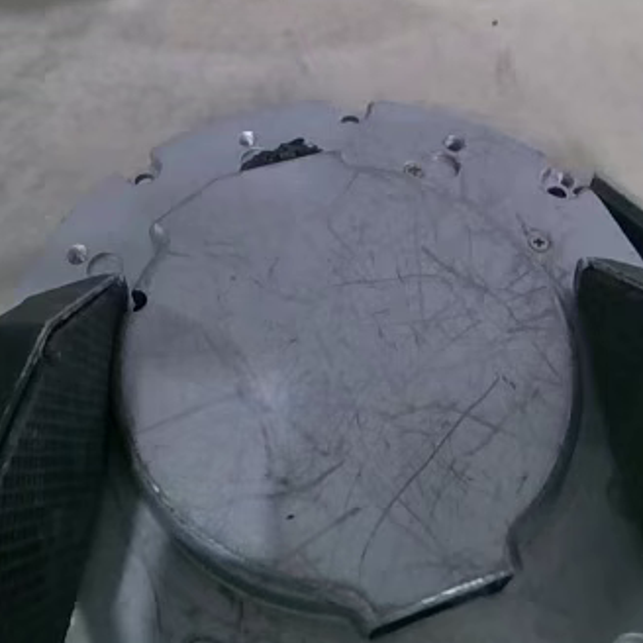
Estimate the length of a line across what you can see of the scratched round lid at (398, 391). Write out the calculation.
Physical size ~ 5.4 cm
Edge pixels: (120, 391), (573, 391)
Apparent size = 573 - 120 = 453 px
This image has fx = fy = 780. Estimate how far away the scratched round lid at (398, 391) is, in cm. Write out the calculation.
Depth = focal length * physical size / apparent size = 780 * 5.4 / 453 = 9.3 cm
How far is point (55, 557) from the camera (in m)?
0.075
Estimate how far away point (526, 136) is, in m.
0.154
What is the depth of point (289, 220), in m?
0.108
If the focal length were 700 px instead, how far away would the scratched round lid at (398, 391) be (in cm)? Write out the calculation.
Depth = focal length * physical size / apparent size = 700 * 5.4 / 453 = 8.3 cm
